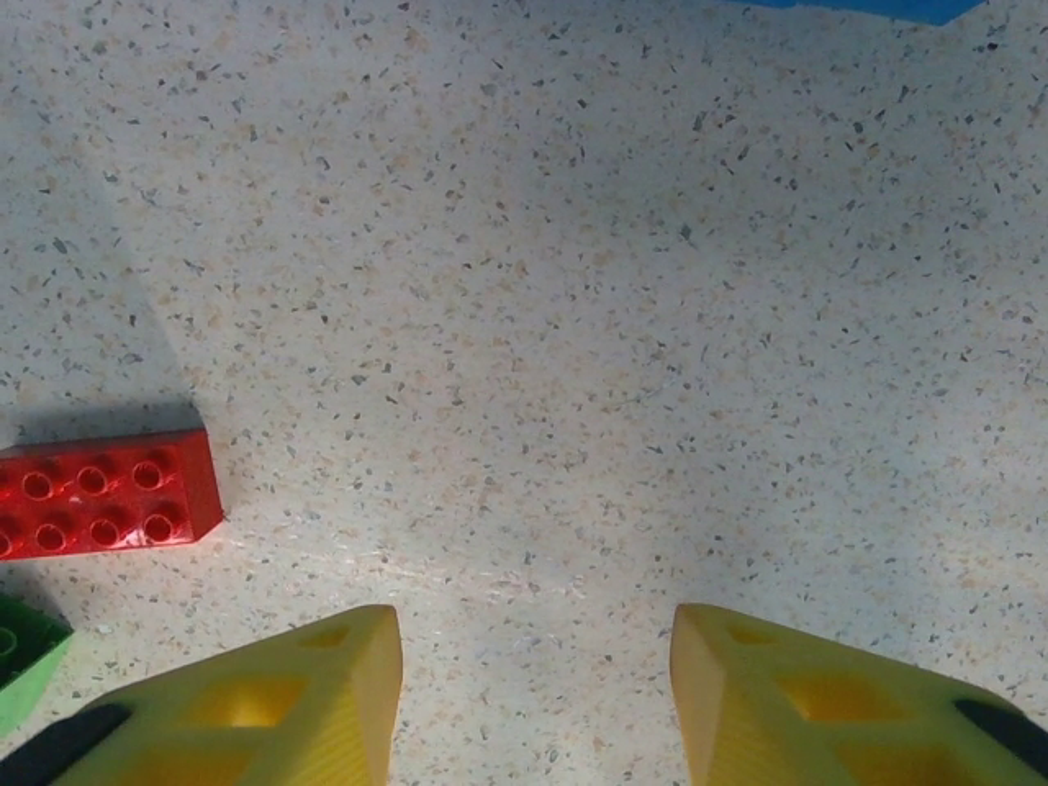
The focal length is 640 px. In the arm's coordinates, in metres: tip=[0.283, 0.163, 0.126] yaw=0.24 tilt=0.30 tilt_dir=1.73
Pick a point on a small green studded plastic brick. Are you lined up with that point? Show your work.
Small green studded plastic brick: at (35, 639)
Where the gripper would land: (525, 451)
Gap right in the image ≈ -0.161 m
Gap up in the image ≈ -0.060 m
Image right, in the arm's axes = (cos(yaw), sin(yaw)) = (cos(0.24), sin(0.24)) = (0.971, 0.238)
Image up, in the arm's axes = (-sin(yaw), cos(yaw)) = (-0.238, 0.971)
Move = gap right * image right + gap up * image up = -0.161 * (0.971, 0.238) + (-0.060) * (-0.238, 0.971) = (-0.142, -0.097) m
New position = tip + move = (0.283, 0.163) + (-0.142, -0.097) = (0.141, 0.066) m
Length of the move = sqrt((-0.142)^2 + (-0.097)^2) = 0.172 m
Lined up (within 0.02 m)? 0.172 >= 0.02, so no
